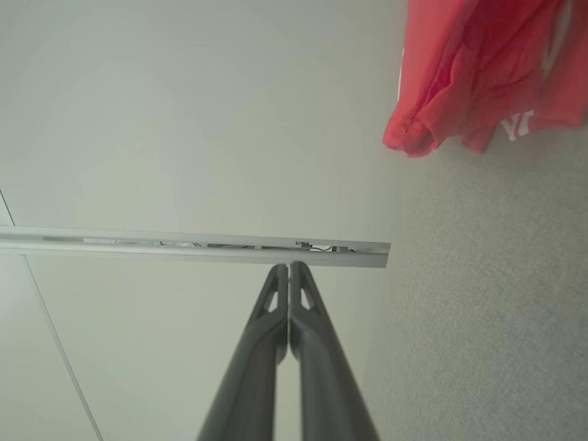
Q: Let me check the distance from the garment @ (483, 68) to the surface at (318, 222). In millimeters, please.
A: 585
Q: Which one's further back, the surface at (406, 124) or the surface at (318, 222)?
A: surface at (318, 222)
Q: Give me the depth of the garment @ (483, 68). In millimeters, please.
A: 180
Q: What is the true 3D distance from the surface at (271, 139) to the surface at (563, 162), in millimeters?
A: 584
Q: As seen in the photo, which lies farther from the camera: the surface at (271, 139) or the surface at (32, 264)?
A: surface at (32, 264)
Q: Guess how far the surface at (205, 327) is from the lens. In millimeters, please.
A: 855
